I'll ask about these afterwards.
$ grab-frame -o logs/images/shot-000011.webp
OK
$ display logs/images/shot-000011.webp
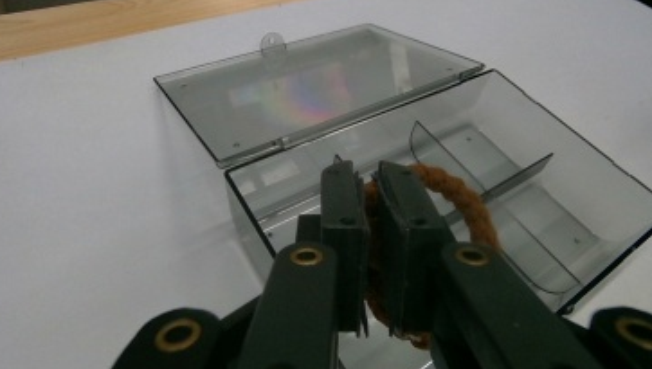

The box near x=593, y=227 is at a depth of 225 millimetres.
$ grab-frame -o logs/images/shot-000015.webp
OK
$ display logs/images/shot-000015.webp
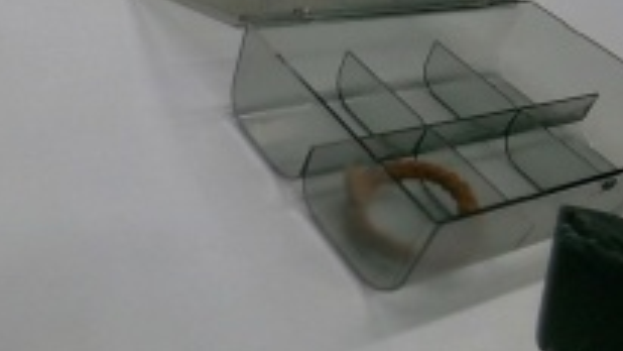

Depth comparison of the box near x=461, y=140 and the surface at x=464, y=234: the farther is the box near x=461, y=140.
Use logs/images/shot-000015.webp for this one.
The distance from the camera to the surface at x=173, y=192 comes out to 248 millimetres.
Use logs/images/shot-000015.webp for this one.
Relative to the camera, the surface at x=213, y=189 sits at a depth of 257 millimetres.
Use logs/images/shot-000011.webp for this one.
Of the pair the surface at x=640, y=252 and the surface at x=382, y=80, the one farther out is the surface at x=382, y=80.
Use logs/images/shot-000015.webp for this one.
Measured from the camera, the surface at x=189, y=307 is 210 millimetres away.
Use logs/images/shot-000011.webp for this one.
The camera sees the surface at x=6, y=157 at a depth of 210 millimetres.
